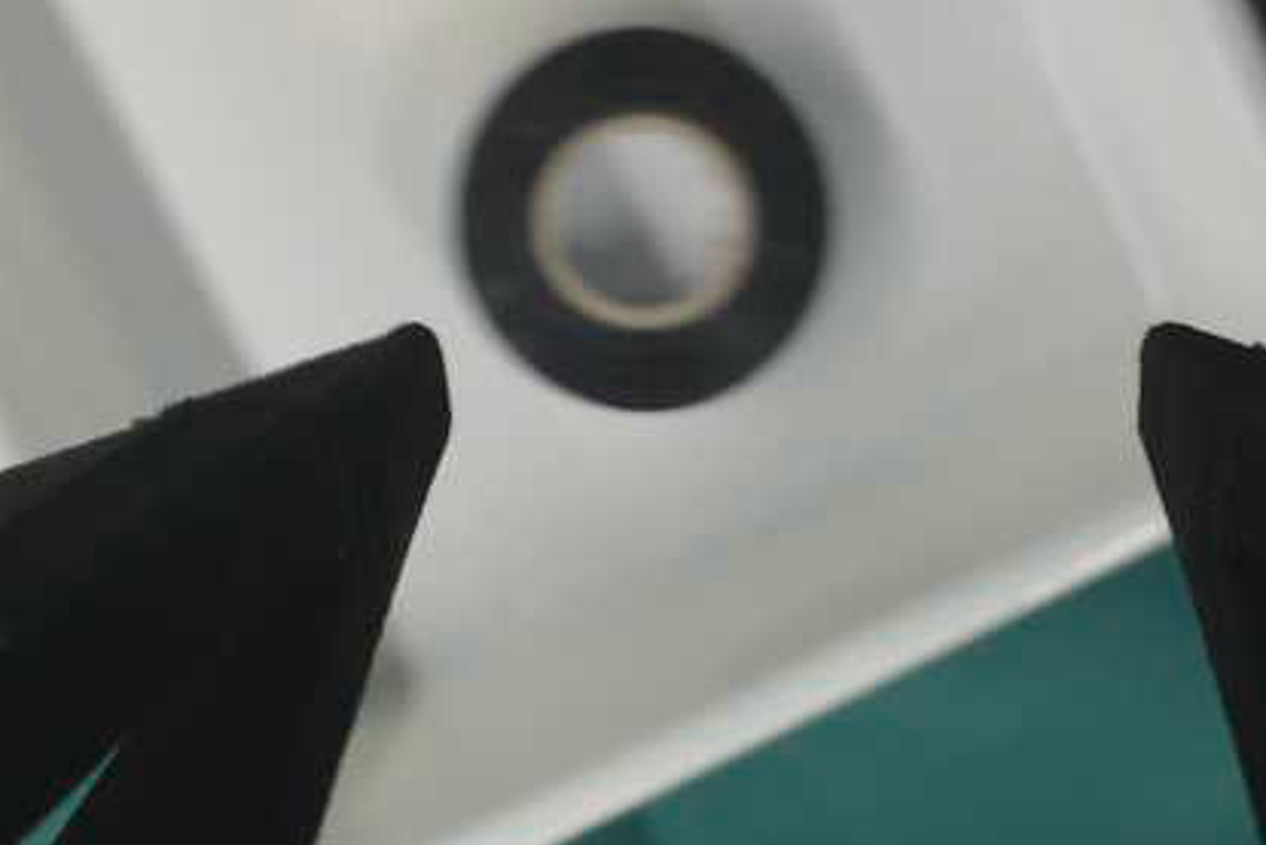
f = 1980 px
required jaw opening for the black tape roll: 6.4 centimetres
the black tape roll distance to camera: 33.4 centimetres
